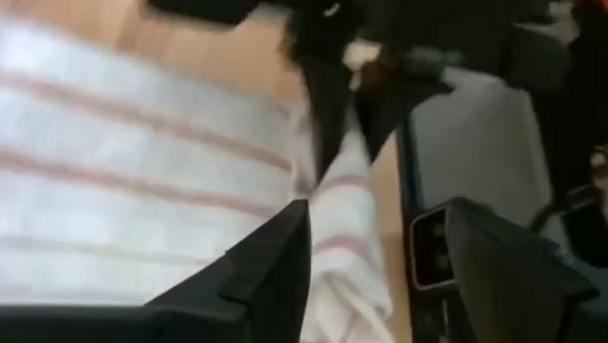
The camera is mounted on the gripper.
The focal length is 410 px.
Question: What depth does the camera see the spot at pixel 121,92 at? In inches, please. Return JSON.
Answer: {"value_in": 8.4}

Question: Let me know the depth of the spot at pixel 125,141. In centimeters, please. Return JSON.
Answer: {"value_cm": 20.4}

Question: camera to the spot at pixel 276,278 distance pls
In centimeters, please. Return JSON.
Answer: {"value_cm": 7.3}

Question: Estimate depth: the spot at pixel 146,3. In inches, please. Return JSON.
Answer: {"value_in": 6.2}

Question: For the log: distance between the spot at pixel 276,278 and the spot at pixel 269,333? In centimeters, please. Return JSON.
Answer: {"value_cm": 0.9}

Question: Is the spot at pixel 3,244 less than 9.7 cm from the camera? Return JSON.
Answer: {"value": false}

